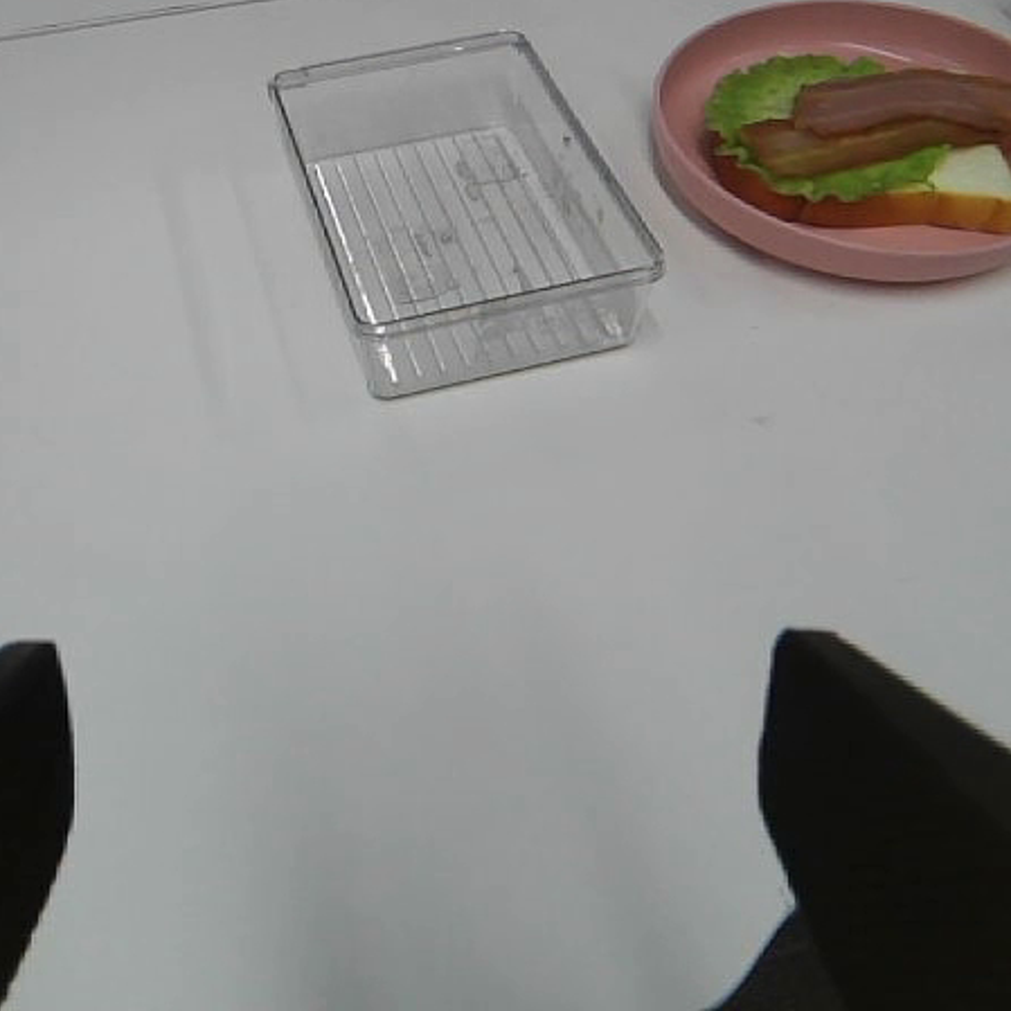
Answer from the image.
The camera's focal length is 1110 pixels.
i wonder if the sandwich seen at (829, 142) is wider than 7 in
No.
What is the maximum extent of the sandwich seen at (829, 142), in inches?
Around 5.5 in.
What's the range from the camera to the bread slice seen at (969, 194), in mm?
Around 516 mm.
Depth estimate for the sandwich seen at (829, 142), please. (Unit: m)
Around 0.527 m.
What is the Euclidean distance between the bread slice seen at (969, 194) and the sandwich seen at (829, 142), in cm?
Around 6.6 cm.
